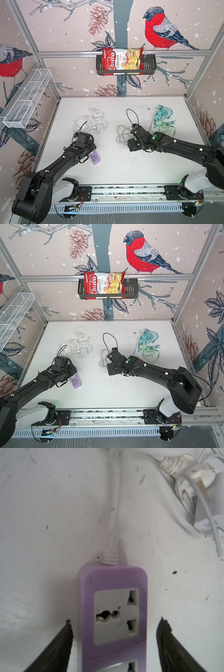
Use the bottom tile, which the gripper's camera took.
Q1. How far is the purple power strip located at [109, 579] from the tool's pointing line, up or down, in the wrist camera image?
A1. up by 3.4cm

Q2. In the approach direction, what's the distance between the fingertips and the purple power strip located at [109, 579]?
A2. 1.3cm

Q3. What lateral correction lines the TCP up with the open socket located at [116, 616]?
A3. right by 0.3cm

